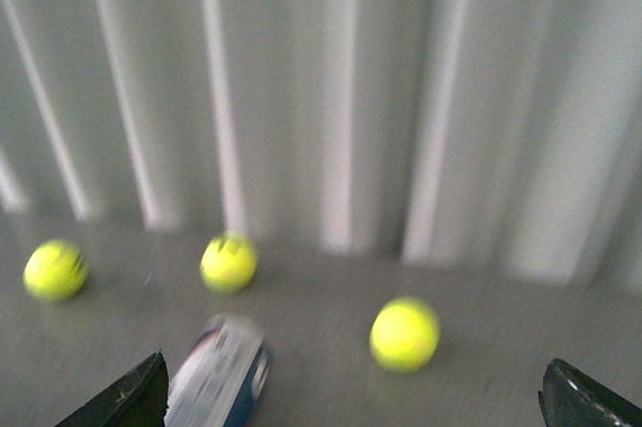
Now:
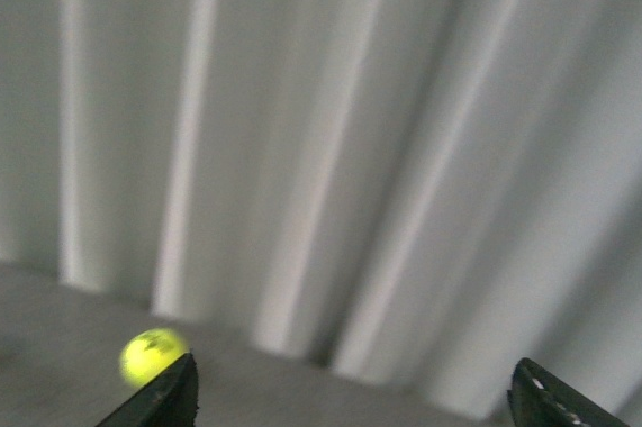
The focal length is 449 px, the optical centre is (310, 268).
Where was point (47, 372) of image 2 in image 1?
[143, 287]
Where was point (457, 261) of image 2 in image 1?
[509, 111]
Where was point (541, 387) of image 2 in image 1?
on the gripper
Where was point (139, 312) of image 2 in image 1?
[214, 235]
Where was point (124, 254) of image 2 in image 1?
[191, 186]
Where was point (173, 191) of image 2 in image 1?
[217, 107]
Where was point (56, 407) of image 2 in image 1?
[154, 310]
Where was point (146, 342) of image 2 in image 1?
[218, 244]
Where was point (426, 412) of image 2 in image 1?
[505, 281]
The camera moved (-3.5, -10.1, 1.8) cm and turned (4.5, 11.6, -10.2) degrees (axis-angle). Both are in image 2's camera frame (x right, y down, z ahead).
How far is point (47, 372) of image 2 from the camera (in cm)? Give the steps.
Same point in image 1: (143, 287)
Lens distortion: small
Corrected for the turn = (143, 287) rotated by (-4.5, -11.6, 10.2) degrees = (25, 284)
Parallax in y = 284 - 372 = -88 px
Pixels from centre = 284 - 268 = 16 px
Depth = (focal length · move down - pixels from centre · move ahead) / parallax = (449 · (-10.1) - 16 · 1.8) / (-88) = (-4534.9 - 28.8) / (-88) = -4563.7 / (-88) = 51.9 cm
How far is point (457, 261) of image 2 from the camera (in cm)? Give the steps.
Same point in image 1: (509, 111)
Lens distortion: small
Corrected for the turn = (509, 111) rotated by (-4.5, -11.6, 10.2) degrees = (424, 185)
Parallax in y = 185 - 261 = -76 px
Pixels from centre = 185 - 268 = -83 px
Depth = (focal length · move down - pixels from centre · move ahead) / parallax = (449 · (-10.1) - (-83) · 1.8) / (-76) = (-4534.9 - (-149.4)) / (-76) = -4385.5 / (-76) = 57.7 cm
